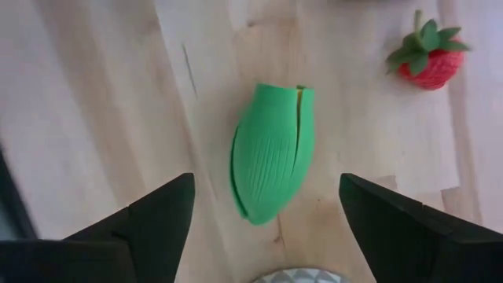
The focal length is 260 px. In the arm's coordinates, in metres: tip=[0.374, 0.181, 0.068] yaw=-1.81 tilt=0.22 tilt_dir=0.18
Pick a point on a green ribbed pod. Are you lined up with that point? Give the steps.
Green ribbed pod: pixel (272, 163)
Spot straight below the gripper: (274, 165)
Gap right in the picture ~ -0.001 m
Gap up in the picture ~ 0.002 m
Picture right, in the arm's axes = (cos(yaw), sin(yaw)) = (cos(-1.81), sin(-1.81)) = (-0.237, -0.972)
Picture up, in the arm's axes = (-sin(yaw), cos(yaw)) = (0.972, -0.237)
Move = gap right * picture right + gap up * picture up = -0.001 * (-0.237, -0.972) + 0.002 * (0.972, -0.237) = (0.002, 0.000) m
New position = tip + move = (0.374, 0.181) + (0.002, 0.000) = (0.376, 0.181) m
Length of the move = sqrt(0.002**2 + 0.000**2) = 0.002 m
Lined up (within 0.02 m)? 0.002 < 0.02, so yes
